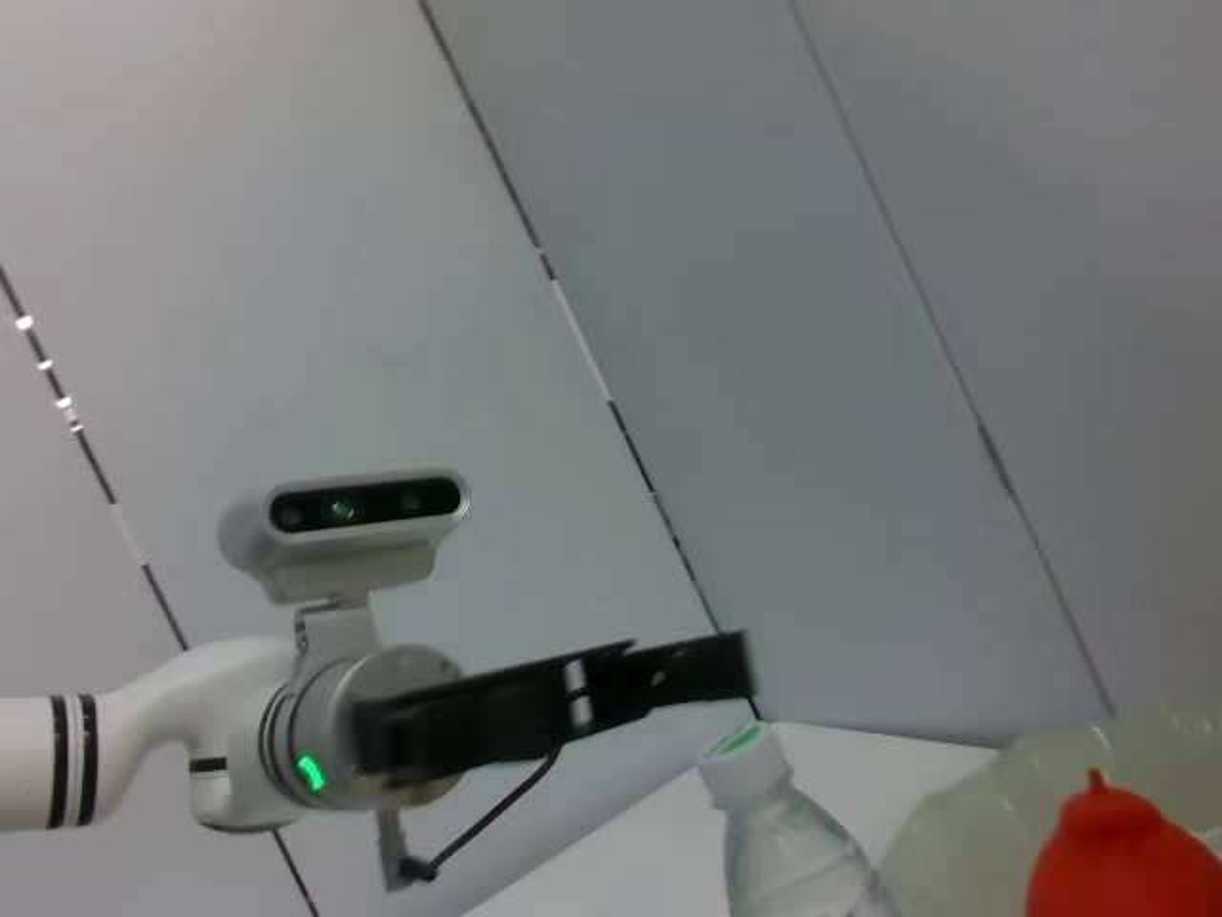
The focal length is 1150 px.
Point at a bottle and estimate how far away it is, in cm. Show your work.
Location: (795, 864)
Endpoints: (726, 879), (829, 814)
Size in pixels = √((829 - 726)² + (879 - 814)²) = 122 px
Physical size ≈ 4.5 cm
Distance from the camera = focal length × physical size / size in pixels = 1150 × 4.5 / 122 = 42.4 cm
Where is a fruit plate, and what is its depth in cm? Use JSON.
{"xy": [961, 860], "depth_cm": 56.8}
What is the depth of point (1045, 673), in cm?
70.5
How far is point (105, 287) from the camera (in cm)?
83.8
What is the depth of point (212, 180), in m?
0.871
